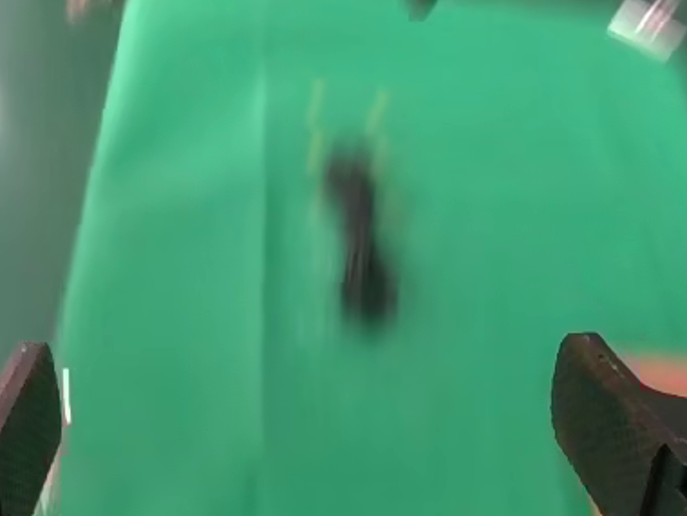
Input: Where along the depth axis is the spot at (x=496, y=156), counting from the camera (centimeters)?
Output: 75.6 cm
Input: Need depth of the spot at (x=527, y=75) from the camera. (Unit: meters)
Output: 0.842 m
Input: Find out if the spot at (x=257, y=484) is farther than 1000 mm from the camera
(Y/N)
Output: N
